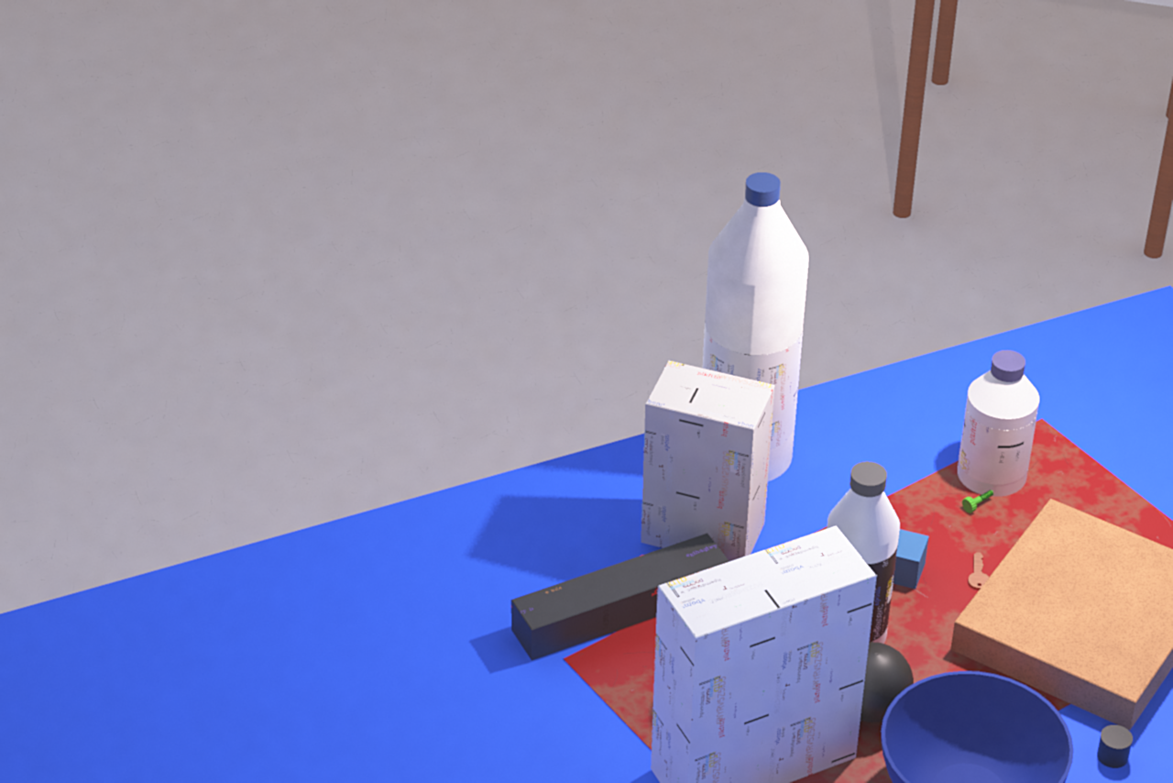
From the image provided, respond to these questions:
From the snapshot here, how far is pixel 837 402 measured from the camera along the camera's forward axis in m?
2.483

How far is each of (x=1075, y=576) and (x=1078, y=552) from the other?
0.031m

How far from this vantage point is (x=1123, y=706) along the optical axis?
7.049 feet

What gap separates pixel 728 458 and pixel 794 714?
266 millimetres

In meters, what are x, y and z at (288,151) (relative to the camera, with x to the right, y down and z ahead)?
(-0.468, -0.376, 4.051)

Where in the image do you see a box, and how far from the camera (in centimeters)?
(762, 665), 200.2 centimeters

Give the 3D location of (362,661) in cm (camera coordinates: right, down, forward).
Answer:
(-19.2, 23.1, 221.4)

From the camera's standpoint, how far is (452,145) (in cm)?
406.9

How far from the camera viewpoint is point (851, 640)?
203.4cm

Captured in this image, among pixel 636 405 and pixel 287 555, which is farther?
pixel 636 405

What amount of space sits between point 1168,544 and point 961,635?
24.9 cm

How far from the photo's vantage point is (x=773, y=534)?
234.0 centimetres

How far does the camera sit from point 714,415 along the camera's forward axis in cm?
221.1

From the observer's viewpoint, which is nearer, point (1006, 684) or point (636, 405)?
point (1006, 684)

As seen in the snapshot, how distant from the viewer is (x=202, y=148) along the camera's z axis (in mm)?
4056

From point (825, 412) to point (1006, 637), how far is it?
0.361 m

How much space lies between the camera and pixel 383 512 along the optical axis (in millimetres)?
2358

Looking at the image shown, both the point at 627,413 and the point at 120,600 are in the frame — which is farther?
the point at 627,413
